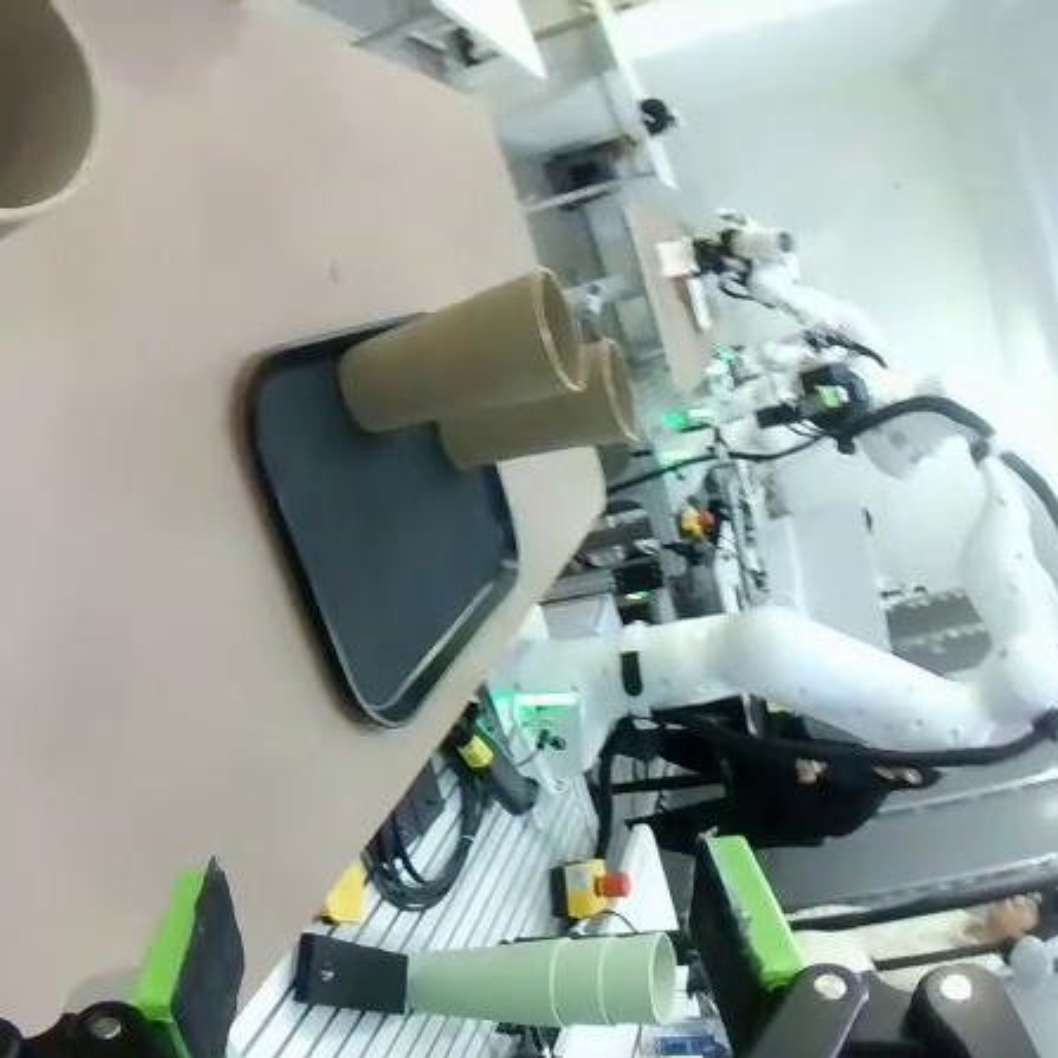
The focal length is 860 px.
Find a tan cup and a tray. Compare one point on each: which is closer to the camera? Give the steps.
Tan cup: pixel (502, 349), depth ≈ 53.1 cm
Tray: pixel (396, 538), depth ≈ 63.1 cm
Comparison: 53.1 < 63.1
Closer: tan cup
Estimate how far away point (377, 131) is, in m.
0.727
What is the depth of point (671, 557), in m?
2.497
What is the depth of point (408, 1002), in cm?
77.2
